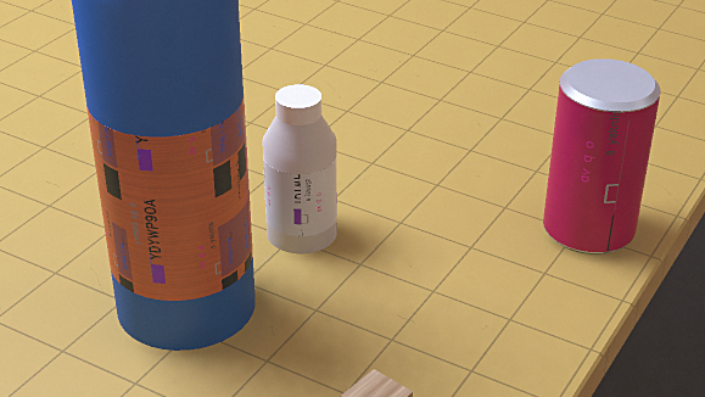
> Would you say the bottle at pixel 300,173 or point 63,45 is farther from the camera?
Point 63,45
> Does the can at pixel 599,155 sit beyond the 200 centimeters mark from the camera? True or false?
False
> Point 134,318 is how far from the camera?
Around 75.0 centimeters
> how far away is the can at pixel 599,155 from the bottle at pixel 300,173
Around 19.6 centimeters
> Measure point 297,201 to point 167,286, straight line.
Around 12.3 centimeters
